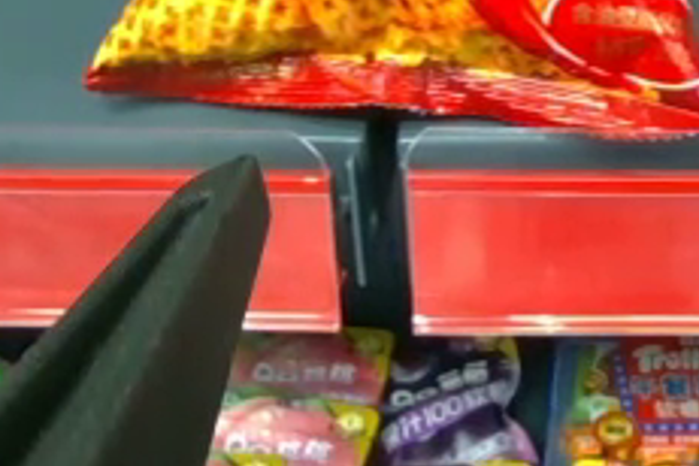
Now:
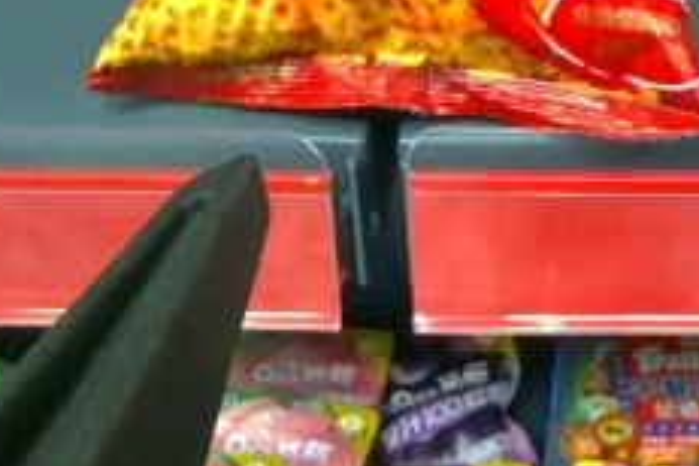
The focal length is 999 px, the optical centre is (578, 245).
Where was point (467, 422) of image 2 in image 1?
[467, 421]
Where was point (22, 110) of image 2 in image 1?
[20, 109]
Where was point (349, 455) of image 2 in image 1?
[349, 454]
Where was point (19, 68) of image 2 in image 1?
[17, 67]
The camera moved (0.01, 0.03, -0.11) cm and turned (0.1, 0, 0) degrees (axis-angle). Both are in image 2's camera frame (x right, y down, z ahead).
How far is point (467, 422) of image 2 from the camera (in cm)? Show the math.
In image 1: (467, 421)
Lens distortion: small
With the camera's turn undone = (467, 421) rotated by (-0.1, 0, 0) degrees = (467, 423)
Parallax in y = 423 − 422 = 1 px, too small to triangulate
Depth ≈ 64.0 cm
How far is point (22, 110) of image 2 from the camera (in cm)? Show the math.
In image 1: (20, 109)
Lens distortion: small
With the camera's turn undone = (20, 109) rotated by (-0.1, 0, 0) degrees = (20, 111)
Parallax in x = 20 − 22 = -2 px, too small to triangulate
Depth ≈ 23.9 cm
